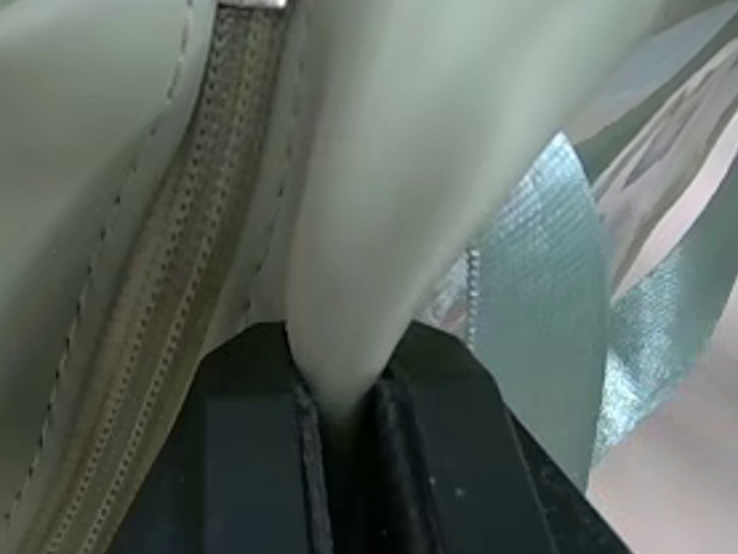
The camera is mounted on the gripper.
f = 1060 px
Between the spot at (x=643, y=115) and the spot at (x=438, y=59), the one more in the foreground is the spot at (x=438, y=59).
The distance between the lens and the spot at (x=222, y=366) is 81 mm.
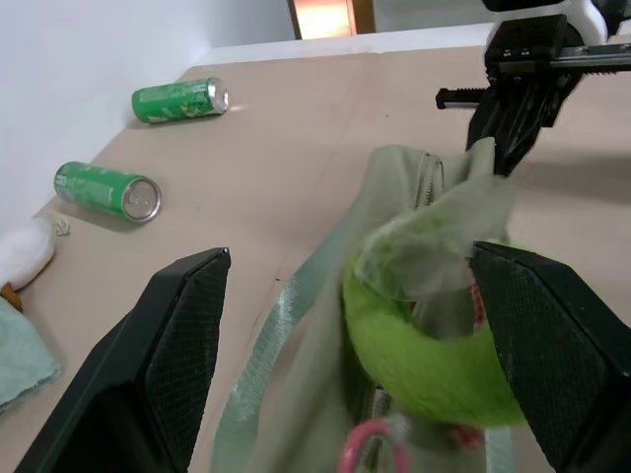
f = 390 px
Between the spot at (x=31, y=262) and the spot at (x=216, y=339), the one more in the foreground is the spot at (x=216, y=339).
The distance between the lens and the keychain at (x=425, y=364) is 109 mm.
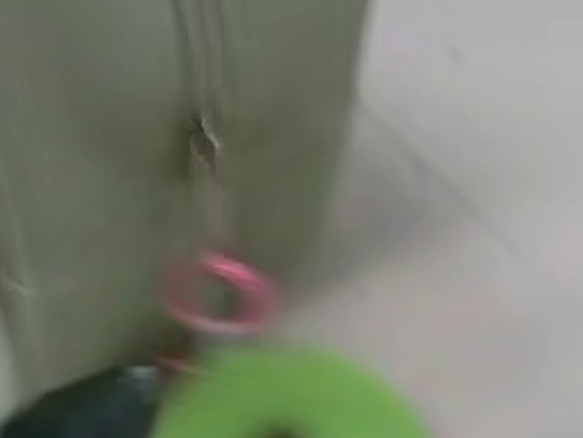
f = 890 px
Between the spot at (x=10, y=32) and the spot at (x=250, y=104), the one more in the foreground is the spot at (x=10, y=32).
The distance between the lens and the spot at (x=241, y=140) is 183 mm.
